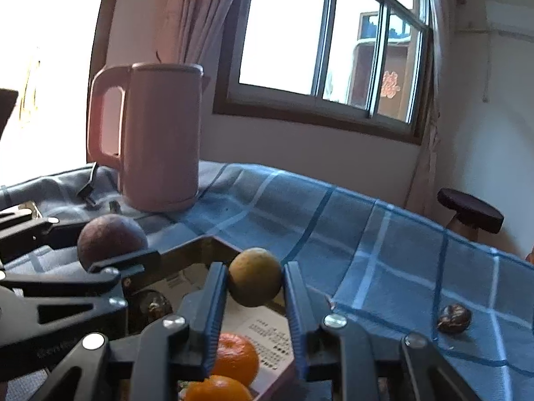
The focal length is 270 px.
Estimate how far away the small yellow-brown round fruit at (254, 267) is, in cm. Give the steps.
True size: about 2.7 cm
Endpoints: (254, 247), (254, 306)
Apparent size = 306 - 247 = 59 px
Distance = focal length * true size / apparent size = 270 * 2.7 / 59 = 12.4 cm
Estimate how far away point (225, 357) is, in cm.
15.1
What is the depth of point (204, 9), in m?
0.83
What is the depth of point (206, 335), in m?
0.07
